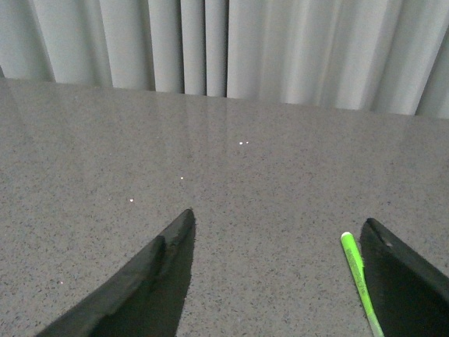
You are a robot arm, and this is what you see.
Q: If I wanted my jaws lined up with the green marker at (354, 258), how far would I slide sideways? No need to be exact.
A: 11 cm to the right
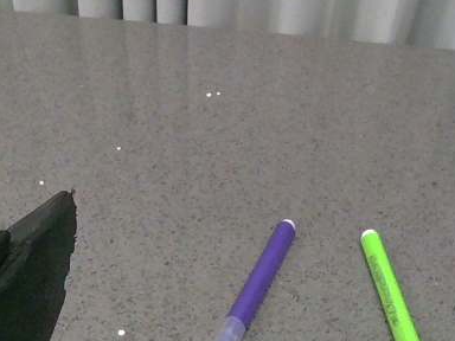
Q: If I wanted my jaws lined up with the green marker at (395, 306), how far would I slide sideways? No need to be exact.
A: 11 cm to the right
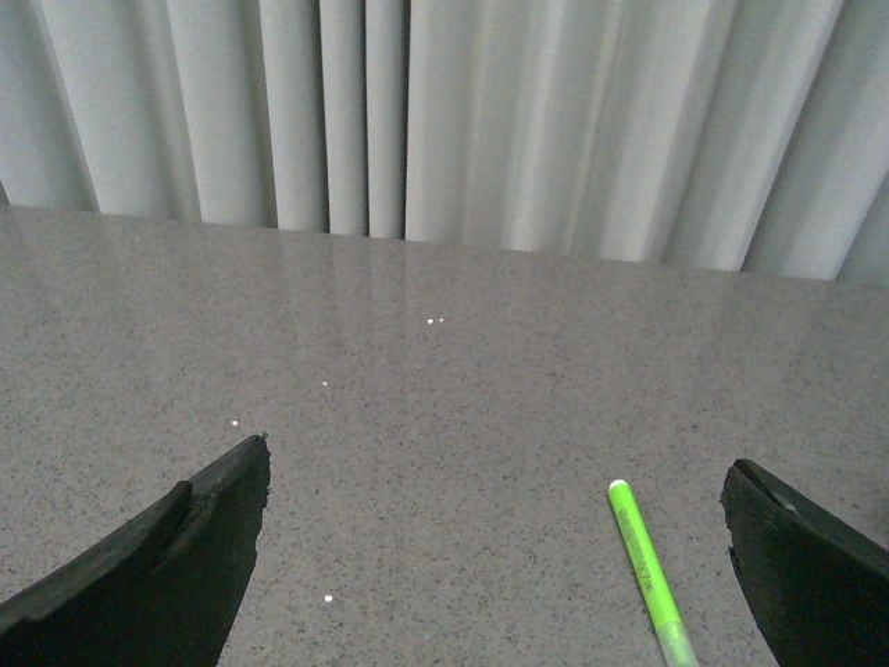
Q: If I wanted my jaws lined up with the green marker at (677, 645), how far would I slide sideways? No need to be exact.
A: 11 cm to the right
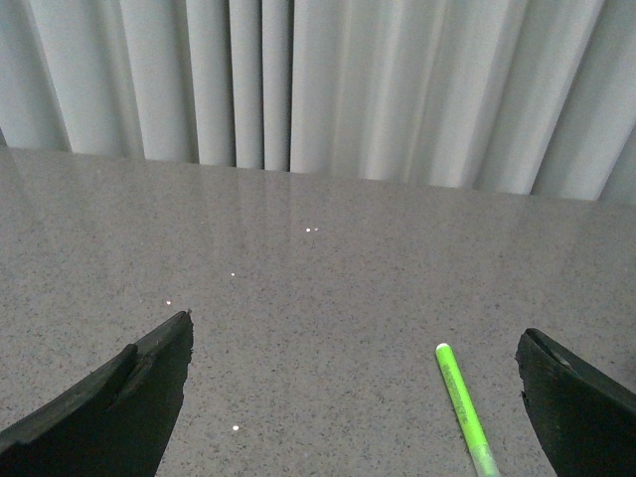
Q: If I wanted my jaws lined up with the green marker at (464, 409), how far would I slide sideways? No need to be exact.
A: 11 cm to the right
